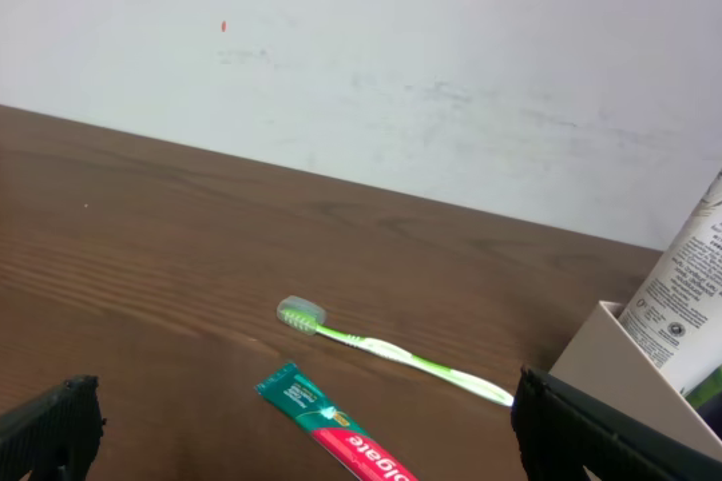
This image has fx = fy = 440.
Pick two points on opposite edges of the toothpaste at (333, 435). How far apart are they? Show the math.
Actual size ≈ 2.2 cm
Edges: (324, 446), (349, 418)
Size in the image = √((349 - 324)² + (446 - 418)²) = 38 px
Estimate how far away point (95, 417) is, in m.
0.095
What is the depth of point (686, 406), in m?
0.220
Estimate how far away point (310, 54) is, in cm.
54.6
